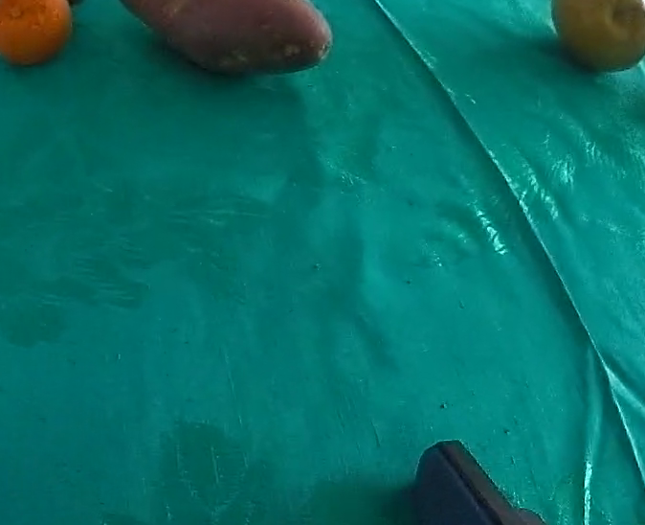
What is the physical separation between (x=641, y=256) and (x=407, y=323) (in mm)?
93

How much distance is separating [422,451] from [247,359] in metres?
0.044

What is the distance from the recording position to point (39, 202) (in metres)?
0.149

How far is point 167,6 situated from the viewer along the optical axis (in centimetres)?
17.9

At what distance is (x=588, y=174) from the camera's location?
19.5 cm

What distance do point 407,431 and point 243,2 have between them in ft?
0.432

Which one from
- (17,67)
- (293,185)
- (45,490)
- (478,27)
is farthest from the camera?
(478,27)

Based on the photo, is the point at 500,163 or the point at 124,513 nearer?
the point at 124,513

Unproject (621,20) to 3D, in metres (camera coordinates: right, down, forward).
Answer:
(0.136, -0.101, 0.219)

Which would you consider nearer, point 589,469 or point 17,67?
point 589,469

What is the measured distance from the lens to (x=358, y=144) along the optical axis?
18.2 cm

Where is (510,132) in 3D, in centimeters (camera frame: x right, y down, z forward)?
(6.9, -4.5, 20.1)

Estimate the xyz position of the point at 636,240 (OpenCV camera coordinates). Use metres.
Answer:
(0.107, -0.007, 0.179)

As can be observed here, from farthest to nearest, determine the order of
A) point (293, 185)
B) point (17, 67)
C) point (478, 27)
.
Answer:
1. point (478, 27)
2. point (17, 67)
3. point (293, 185)

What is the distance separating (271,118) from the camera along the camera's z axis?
0.184m

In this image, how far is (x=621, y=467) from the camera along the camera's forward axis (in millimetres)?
128

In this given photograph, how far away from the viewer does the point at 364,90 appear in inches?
7.92

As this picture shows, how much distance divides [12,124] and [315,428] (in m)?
0.134

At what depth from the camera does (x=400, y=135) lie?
188mm

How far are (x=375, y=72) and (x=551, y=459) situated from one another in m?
0.145

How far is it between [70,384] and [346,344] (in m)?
0.064

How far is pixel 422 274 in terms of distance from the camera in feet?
0.503

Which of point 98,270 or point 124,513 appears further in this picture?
point 98,270
